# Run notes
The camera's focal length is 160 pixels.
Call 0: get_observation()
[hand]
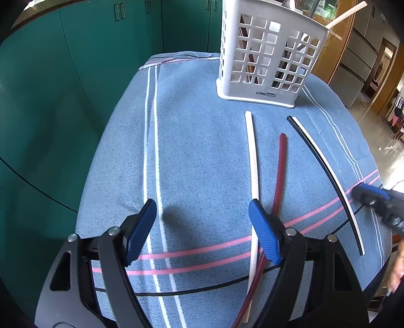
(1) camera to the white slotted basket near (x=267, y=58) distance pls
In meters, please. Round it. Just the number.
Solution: 0.16
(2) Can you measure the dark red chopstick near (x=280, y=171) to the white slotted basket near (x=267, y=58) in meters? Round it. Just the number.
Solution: 0.14
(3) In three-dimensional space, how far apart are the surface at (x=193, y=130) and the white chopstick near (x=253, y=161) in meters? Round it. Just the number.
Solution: 0.08
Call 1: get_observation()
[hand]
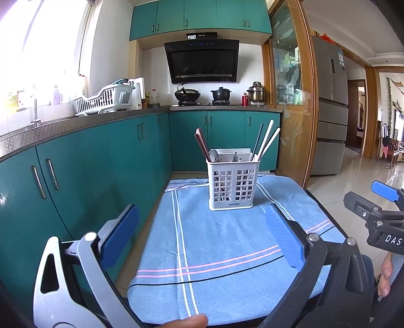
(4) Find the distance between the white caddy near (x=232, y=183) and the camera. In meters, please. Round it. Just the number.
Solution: 0.42
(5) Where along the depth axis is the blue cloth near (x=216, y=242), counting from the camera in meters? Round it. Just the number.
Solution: 0.33
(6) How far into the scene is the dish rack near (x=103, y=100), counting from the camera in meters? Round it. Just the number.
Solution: 0.76
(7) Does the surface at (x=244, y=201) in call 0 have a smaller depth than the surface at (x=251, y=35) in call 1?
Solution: Yes
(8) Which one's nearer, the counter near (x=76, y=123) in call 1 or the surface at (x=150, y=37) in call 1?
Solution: counter near (x=76, y=123) in call 1
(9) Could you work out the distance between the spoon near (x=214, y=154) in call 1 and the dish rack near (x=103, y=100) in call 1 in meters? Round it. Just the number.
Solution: 0.79
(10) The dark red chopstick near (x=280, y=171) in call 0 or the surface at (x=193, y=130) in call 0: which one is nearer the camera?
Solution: dark red chopstick near (x=280, y=171) in call 0
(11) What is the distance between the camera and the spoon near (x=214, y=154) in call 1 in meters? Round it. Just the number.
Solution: 0.44
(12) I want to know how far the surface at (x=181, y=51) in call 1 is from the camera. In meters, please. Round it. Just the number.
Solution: 1.54
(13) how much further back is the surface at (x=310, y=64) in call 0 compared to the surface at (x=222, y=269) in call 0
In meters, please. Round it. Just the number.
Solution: 0.04
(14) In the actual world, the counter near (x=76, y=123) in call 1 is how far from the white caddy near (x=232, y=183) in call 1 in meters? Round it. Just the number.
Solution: 0.55
